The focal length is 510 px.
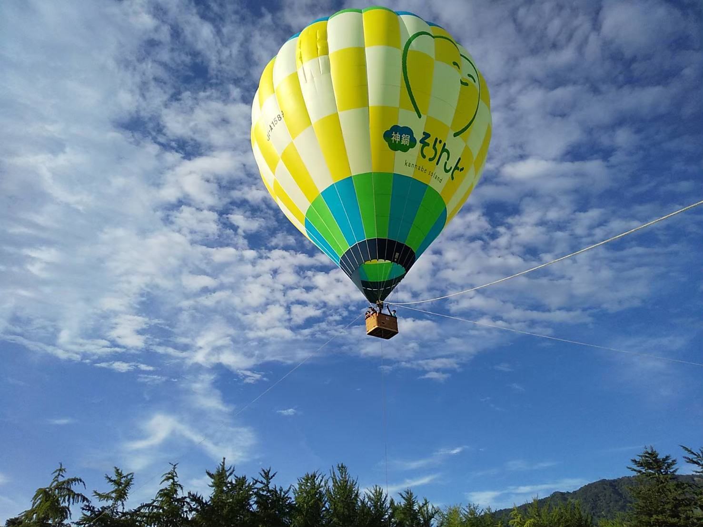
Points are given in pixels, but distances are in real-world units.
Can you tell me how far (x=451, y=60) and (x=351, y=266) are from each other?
7644mm

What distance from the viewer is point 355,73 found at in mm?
16188

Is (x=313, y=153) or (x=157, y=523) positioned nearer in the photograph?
(x=313, y=153)

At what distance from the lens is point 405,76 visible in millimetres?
16156

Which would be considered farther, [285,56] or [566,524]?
[566,524]

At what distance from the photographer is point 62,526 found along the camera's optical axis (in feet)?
55.9

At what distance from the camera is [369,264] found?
16469 mm

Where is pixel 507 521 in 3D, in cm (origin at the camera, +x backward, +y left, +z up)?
(-3519, -1070, -1767)

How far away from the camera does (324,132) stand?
1638 centimetres

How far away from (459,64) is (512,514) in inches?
1100

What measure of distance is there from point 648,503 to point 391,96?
30.1m

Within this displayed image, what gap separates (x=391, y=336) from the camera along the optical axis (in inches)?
629

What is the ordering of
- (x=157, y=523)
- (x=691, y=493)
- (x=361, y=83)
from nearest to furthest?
(x=361, y=83) → (x=157, y=523) → (x=691, y=493)

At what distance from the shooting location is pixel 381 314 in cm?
1590

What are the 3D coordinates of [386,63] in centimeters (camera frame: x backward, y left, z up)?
(-1616, -111, 630)

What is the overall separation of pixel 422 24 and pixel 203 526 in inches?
844

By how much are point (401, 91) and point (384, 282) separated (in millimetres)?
6034

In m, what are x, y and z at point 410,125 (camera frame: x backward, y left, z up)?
(-16.12, -1.85, 4.33)

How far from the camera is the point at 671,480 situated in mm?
31484

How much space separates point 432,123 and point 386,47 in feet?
9.20

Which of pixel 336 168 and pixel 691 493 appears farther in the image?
pixel 691 493

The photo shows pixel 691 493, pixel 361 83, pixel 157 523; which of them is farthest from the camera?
pixel 691 493

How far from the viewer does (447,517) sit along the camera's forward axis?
102 feet
